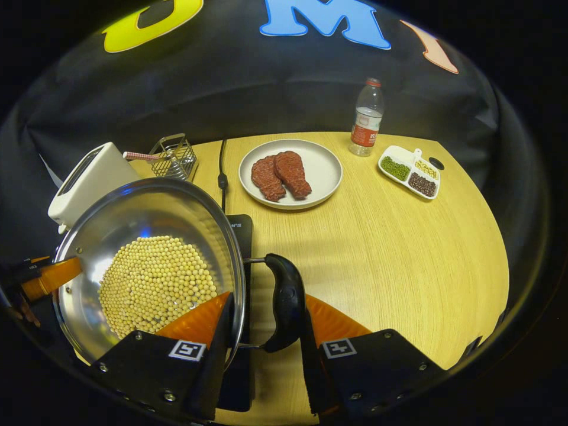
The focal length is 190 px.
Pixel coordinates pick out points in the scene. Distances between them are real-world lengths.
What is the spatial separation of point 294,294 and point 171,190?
0.578 feet

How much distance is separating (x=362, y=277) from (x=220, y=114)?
0.52 m

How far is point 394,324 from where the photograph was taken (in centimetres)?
20.0

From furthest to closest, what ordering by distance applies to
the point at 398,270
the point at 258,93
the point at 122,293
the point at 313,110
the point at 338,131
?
the point at 338,131
the point at 313,110
the point at 258,93
the point at 398,270
the point at 122,293

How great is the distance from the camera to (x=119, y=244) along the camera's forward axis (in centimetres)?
19.9

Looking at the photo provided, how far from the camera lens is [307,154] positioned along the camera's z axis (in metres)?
0.42

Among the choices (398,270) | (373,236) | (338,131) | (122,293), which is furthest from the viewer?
(338,131)

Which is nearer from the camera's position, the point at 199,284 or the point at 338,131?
the point at 199,284

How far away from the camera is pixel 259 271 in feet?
0.86

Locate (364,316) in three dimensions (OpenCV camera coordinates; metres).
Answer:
(0.121, 0.164, 0.216)

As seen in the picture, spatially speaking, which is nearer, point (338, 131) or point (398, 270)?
point (398, 270)

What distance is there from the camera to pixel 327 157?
1.305 ft

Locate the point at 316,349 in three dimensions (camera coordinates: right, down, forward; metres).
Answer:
(0.019, 0.075, 0.070)

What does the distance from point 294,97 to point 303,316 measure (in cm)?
50.4

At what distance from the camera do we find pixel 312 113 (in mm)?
449

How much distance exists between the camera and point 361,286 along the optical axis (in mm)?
247

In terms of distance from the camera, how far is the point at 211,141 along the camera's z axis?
1.600ft

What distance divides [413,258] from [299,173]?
28.2 cm

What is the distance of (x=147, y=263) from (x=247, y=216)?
15.8cm

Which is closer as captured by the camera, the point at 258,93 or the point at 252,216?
the point at 252,216

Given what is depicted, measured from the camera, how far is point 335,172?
1.220ft

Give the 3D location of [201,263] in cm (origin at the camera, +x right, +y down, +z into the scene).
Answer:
(-9.3, 6.6, 19.4)

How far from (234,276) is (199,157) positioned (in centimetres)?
42.5
